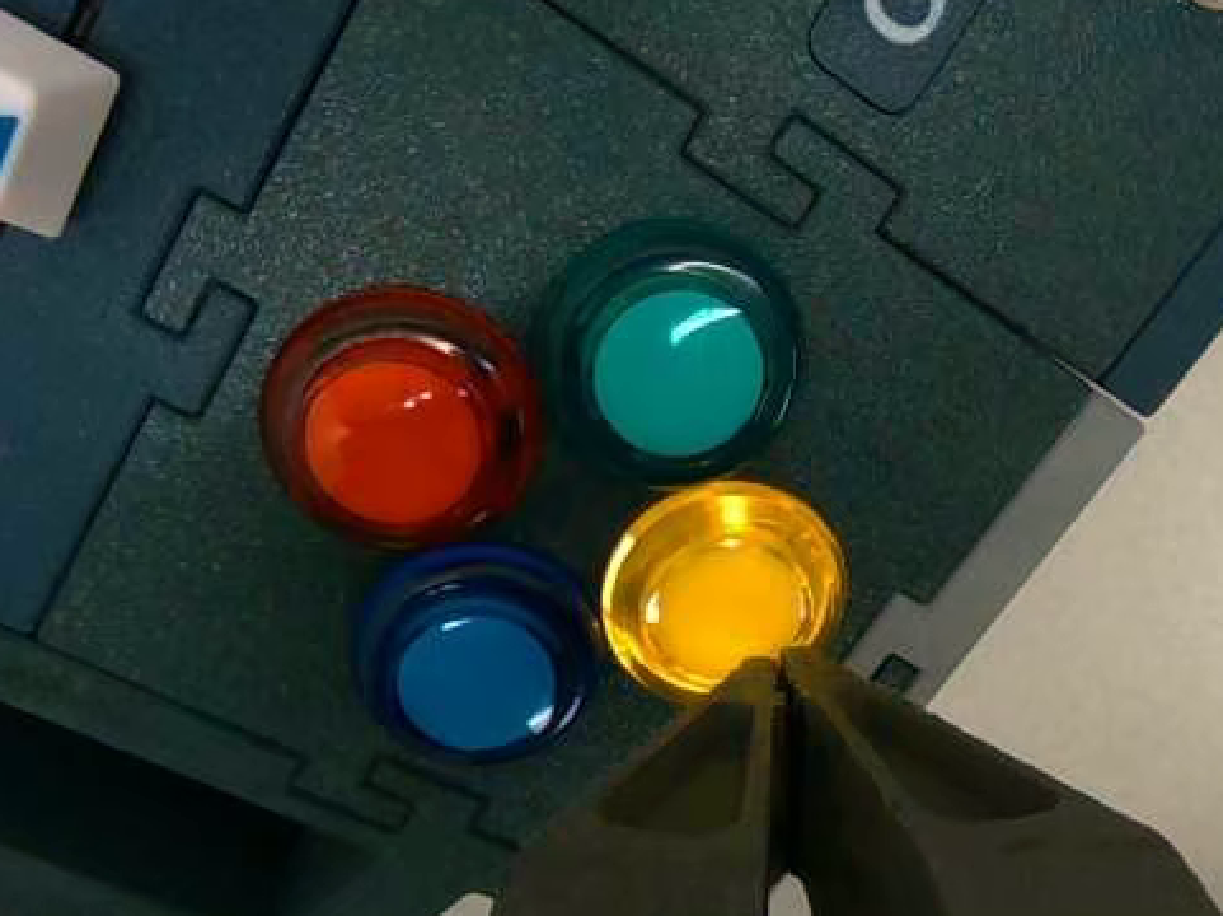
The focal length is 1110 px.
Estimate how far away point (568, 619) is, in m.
0.14
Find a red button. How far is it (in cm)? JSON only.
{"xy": [400, 416], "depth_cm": 12.6}
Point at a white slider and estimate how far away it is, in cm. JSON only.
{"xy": [8, 118], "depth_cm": 10.3}
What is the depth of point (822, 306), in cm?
13.6
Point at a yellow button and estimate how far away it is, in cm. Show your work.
Location: (720, 586)
Opposite edges: (604, 631), (830, 532)
Size in the image = sqrt((830 - 604)^2 + (631 - 532)^2) = 247 px
Physical size: about 3.3 cm
Depth = focal length * physical size / size in the image = 1110 * 3.3 / 247 = 14.8 cm
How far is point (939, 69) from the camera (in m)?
0.13
